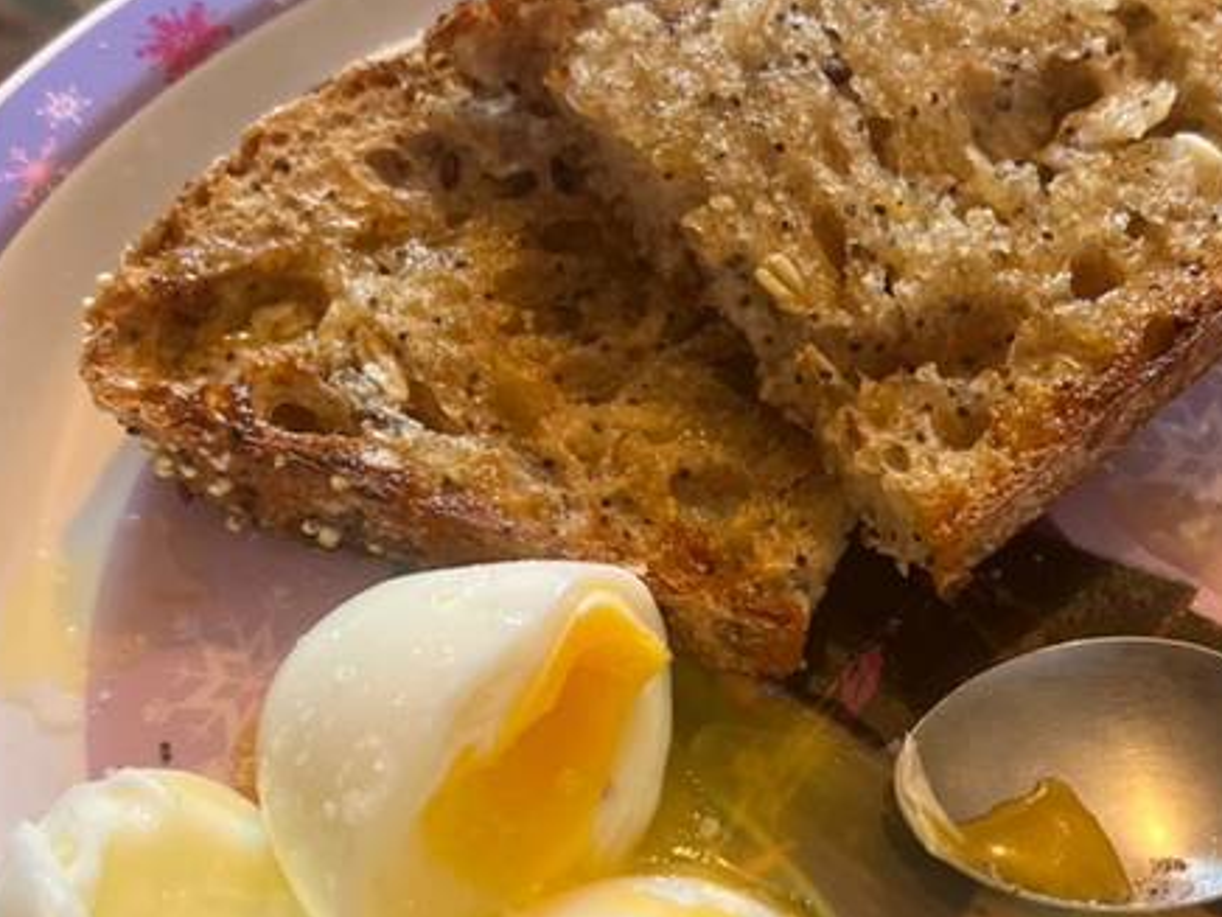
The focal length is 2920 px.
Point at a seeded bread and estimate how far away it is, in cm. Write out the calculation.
Pixel: (461, 363)
Endpoints: (163, 217), (836, 553)
Size in pixels = √((836 − 163)² + (553 − 217)²) = 752 px
True size ≈ 8.1 cm
Depth = focal length × true size / size in pixels = 2920 × 8.1 / 752 = 31.5 cm
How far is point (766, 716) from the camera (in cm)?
31.3
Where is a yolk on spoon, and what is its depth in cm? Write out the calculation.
Pixel: (1044, 845)
Endpoints: (940, 823), (1130, 881)
Size in pixels = √((1130 − 940)² + (881 − 823)²) = 199 px
True size ≈ 2.1 cm
Depth = focal length × true size / size in pixels = 2920 × 2.1 / 199 = 30.8 cm
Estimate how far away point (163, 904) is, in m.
0.278
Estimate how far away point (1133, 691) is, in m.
0.311
